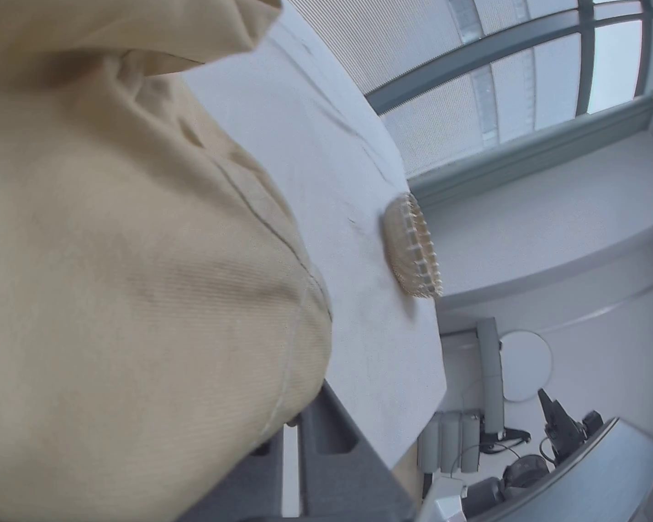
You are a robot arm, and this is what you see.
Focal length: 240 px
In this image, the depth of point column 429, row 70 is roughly 1.034 m.
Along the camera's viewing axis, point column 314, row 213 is 0.305 m out.
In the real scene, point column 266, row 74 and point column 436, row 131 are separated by 1.470 m, point to point.
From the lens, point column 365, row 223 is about 0.454 m away.
